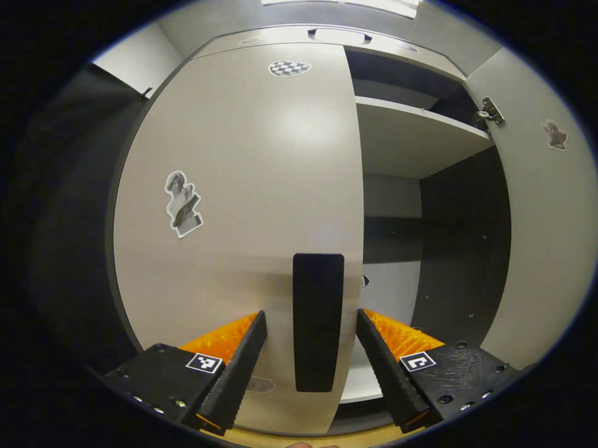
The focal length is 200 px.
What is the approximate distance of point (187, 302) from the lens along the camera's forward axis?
0.138m

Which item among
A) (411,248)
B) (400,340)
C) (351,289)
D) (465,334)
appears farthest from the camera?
(411,248)

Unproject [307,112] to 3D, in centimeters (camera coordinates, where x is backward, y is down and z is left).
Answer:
(-14.7, -10.9, -0.5)

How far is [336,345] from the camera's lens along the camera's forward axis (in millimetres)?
104

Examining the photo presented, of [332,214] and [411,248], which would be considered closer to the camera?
[332,214]

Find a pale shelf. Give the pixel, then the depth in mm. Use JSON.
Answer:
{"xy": [416, 140], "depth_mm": 234}

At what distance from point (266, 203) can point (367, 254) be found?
36.2 centimetres

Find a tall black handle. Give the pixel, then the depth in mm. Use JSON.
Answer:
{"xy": [318, 320], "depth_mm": 104}

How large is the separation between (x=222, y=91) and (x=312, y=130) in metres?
0.118

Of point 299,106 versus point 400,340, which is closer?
point 400,340

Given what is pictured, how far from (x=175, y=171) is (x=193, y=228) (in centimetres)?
6.1

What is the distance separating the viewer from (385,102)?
0.171m

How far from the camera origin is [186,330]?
135mm

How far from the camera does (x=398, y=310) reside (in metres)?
0.434

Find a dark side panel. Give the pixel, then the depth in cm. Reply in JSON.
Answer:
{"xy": [466, 249], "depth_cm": 26.9}

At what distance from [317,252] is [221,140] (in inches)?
5.12

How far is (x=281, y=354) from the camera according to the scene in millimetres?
133

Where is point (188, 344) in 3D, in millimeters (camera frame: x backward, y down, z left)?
(-86, 82, 69)

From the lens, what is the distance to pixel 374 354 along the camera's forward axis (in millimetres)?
90

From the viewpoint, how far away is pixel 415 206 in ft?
1.404
